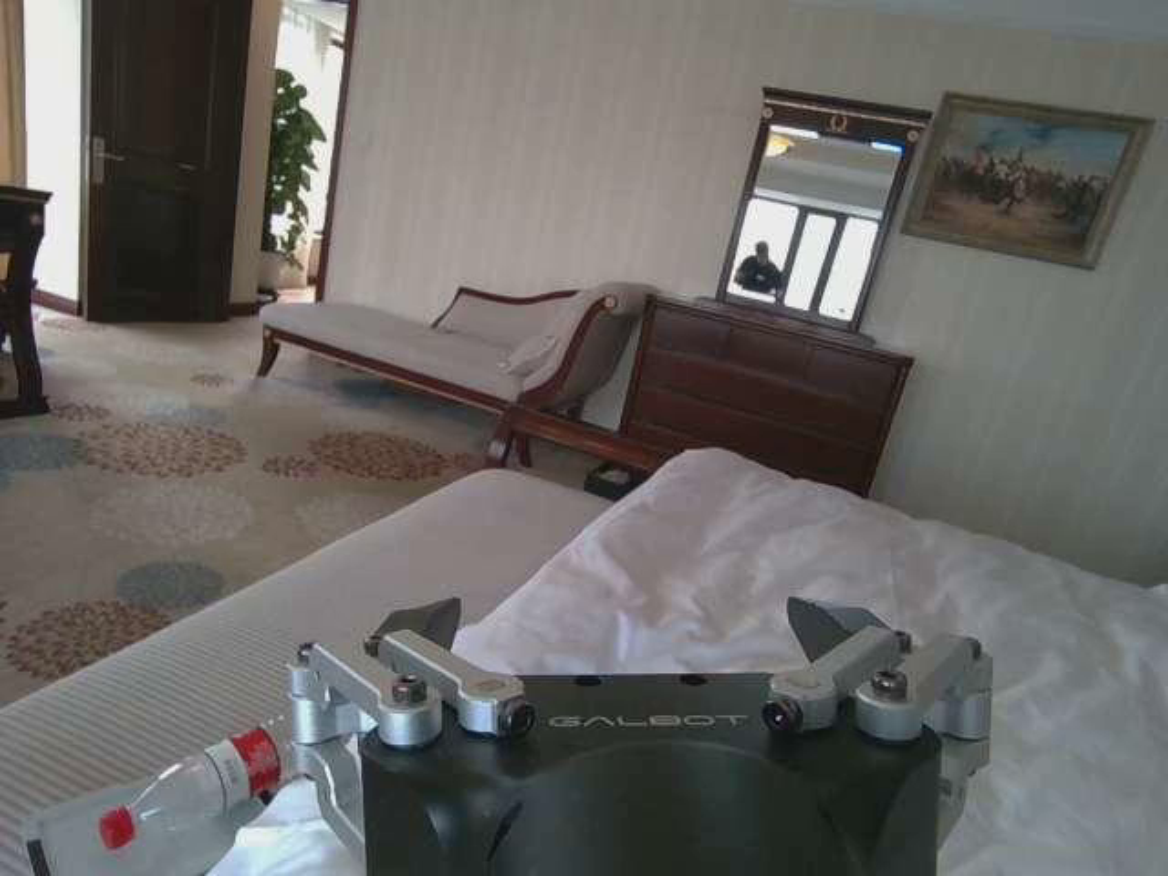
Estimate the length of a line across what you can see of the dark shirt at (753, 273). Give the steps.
Actual span ≈ 22.4 cm
Opposite edges: (737, 268), (782, 283)
Apparent span = √((782 − 737)² + (283 − 268)²) = 47 px
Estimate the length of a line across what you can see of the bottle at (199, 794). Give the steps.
Actual span ≈ 5.9 cm
Opposite edges: (183, 760), (210, 818)
Apparent span = √((210 − 183)² + (818 − 760)²) = 64 px
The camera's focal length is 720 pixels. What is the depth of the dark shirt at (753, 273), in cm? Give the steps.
Distance from the camera = focal length × actual span / apparent span = 720 × 22.4 / 47 = 343.1 cm
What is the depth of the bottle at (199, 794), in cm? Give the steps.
Distance from the camera = focal length × actual span / apparent span = 720 × 5.9 / 64 = 66.4 cm
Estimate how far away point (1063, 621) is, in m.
1.189
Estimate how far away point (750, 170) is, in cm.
333.0
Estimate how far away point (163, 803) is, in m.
0.646
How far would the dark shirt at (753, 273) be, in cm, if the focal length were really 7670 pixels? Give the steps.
Distance from the camera = focal length × actual span / apparent span = 7670 × 22.4 / 47 = 3655.5 cm
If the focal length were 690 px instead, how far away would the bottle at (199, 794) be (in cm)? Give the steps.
Distance from the camera = focal length × actual span / apparent span = 690 × 5.9 / 64 = 63.6 cm
